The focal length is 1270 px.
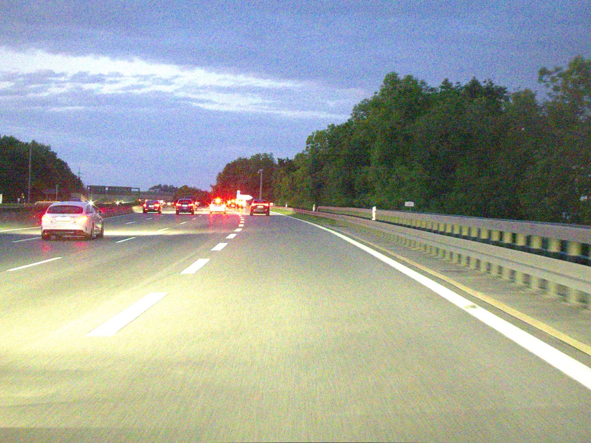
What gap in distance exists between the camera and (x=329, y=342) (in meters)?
13.7

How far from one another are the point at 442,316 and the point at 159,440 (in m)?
9.12

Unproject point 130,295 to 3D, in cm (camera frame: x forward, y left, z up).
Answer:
(2007, 262, -116)

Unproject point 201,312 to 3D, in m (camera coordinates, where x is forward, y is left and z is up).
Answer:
(17.09, 1.27, -1.22)

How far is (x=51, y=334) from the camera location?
14.4 m

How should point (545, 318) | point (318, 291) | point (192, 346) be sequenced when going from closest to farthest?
point (192, 346)
point (545, 318)
point (318, 291)

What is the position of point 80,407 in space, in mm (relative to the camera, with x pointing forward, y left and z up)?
(9275, 1570, -1354)

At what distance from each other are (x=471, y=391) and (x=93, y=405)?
303 cm

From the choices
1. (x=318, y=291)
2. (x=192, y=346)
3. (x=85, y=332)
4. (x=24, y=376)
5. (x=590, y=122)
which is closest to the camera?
(x=24, y=376)

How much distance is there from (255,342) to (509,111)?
6333 cm

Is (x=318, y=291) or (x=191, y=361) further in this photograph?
(x=318, y=291)

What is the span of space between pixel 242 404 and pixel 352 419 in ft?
3.19

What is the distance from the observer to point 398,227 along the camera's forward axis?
141 ft

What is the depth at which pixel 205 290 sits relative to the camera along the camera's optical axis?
21.1m

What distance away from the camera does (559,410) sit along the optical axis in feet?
30.5

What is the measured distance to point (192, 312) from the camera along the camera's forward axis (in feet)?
55.9

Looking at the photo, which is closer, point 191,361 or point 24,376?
point 24,376

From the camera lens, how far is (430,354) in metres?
12.6

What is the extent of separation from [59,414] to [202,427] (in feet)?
3.72

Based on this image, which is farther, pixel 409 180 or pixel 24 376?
pixel 409 180

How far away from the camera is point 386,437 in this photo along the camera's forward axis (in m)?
8.20

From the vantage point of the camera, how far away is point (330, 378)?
1078 cm

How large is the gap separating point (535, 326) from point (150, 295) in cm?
699
